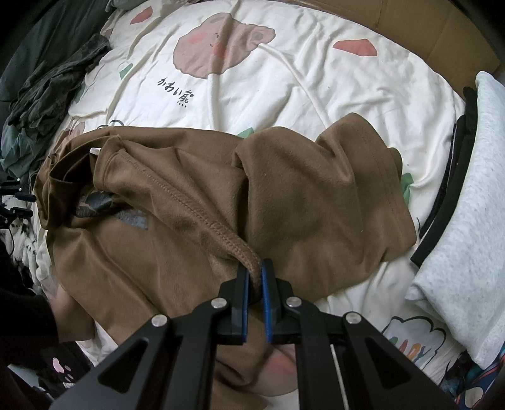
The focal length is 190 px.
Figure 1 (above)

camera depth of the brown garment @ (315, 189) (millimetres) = 139
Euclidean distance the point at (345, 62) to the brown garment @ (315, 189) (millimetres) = 214
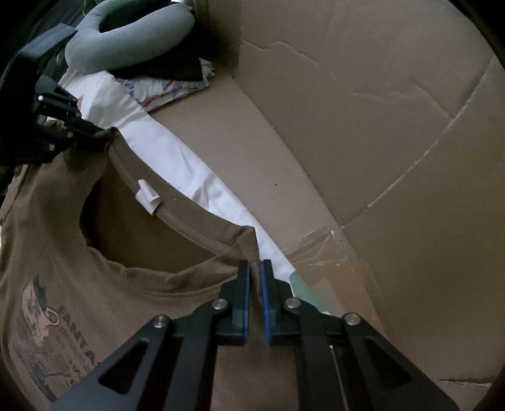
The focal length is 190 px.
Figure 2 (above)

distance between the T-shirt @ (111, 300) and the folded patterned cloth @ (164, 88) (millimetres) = 339
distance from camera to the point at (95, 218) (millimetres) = 151
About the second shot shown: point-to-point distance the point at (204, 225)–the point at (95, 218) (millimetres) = 124
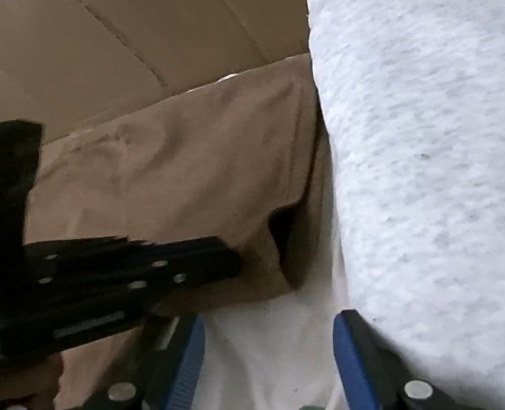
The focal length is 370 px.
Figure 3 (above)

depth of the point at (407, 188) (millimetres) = 114
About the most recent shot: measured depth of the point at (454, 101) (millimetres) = 114
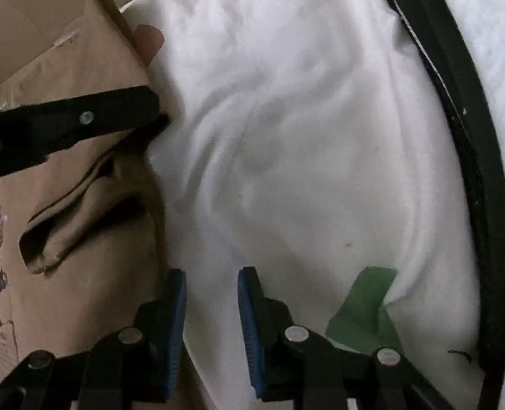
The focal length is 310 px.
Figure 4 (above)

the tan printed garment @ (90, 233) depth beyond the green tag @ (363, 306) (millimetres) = 57
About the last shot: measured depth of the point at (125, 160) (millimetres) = 166
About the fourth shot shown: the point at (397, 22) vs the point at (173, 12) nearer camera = point at (397, 22)
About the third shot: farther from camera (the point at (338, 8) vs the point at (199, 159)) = point at (199, 159)
